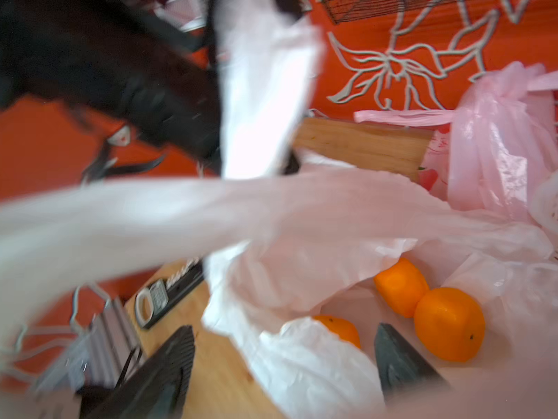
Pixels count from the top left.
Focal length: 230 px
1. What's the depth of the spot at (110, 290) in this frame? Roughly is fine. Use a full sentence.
The spot at (110, 290) has a depth from the camera of 57 cm.
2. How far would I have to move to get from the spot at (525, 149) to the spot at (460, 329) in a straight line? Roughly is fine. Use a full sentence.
The spot at (525, 149) and the spot at (460, 329) are 21 cm apart.
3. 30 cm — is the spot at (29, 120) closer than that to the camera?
No
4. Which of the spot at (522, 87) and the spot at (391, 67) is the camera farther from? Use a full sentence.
Of the spot at (522, 87) and the spot at (391, 67), the more distant from the viewpoint is the spot at (391, 67).
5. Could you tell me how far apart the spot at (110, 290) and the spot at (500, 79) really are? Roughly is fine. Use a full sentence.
The spot at (110, 290) and the spot at (500, 79) are 80 cm apart.
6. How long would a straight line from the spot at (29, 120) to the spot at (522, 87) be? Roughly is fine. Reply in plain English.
Straight-line distance, the spot at (29, 120) to the spot at (522, 87): 73 cm.
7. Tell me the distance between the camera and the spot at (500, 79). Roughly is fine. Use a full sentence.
The estimated depth of the spot at (500, 79) from the camera is 28 cm.
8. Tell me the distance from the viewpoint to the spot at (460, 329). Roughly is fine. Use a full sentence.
The distance from the camera to the spot at (460, 329) is 24 cm.
